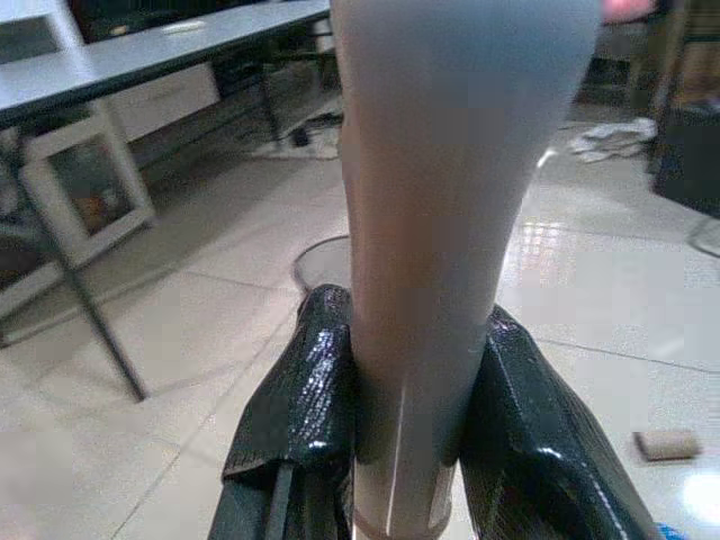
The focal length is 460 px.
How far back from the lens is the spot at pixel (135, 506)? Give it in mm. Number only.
857
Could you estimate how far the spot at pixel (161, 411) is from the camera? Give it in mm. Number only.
1016
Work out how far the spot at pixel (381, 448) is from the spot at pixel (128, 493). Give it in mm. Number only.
1005
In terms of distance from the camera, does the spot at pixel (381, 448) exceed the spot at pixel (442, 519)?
no
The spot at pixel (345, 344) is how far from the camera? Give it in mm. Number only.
70
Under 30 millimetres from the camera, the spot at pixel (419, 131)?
no
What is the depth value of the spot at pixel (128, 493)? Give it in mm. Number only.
877
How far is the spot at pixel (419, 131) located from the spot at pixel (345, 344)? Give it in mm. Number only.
34
